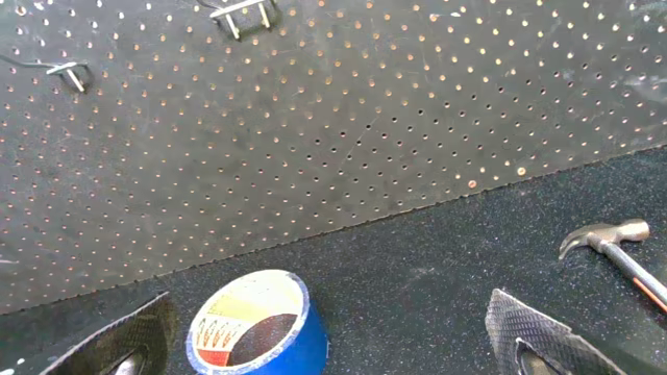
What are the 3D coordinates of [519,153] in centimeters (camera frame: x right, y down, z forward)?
(18.9, -3.7, 34.2)

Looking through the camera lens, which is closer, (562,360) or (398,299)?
(562,360)

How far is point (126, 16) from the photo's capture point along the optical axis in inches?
11.29

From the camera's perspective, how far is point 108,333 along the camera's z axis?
0.07 meters

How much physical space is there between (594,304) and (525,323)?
20.1cm

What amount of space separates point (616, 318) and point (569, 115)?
195 mm

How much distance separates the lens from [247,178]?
0.35 m

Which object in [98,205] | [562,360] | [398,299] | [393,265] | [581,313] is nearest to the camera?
[562,360]

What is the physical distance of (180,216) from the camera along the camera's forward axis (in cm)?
37.6

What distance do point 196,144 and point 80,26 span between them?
134 mm

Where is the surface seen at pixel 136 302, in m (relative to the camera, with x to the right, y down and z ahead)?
(-0.215, 0.123, 0.373)

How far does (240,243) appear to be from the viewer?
1.281 ft

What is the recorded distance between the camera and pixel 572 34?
0.30 metres

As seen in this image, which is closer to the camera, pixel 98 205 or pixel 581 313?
pixel 581 313

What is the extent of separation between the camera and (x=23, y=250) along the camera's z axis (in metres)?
0.40

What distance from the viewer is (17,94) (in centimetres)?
31.6

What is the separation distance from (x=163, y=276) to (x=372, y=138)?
29.0 centimetres
